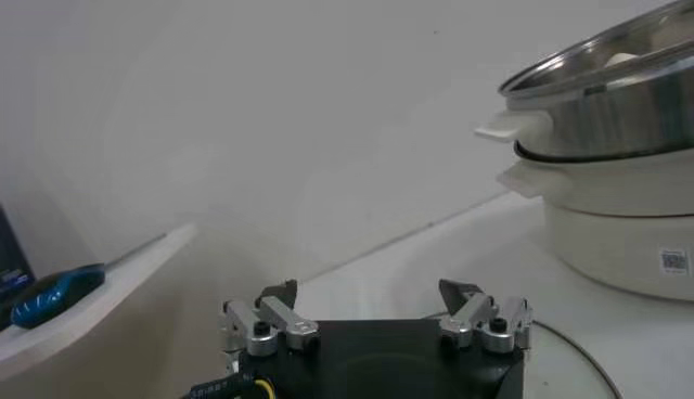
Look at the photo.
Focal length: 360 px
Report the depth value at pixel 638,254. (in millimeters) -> 299 mm
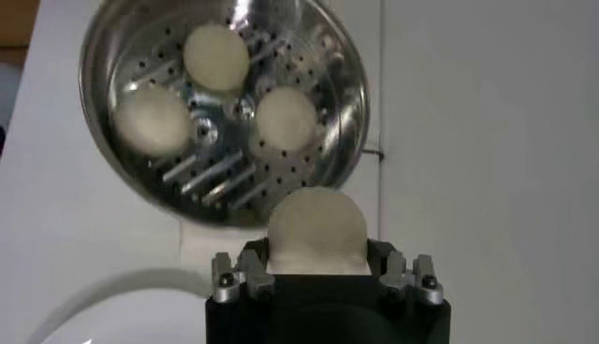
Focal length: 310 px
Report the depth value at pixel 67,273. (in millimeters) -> 422 mm
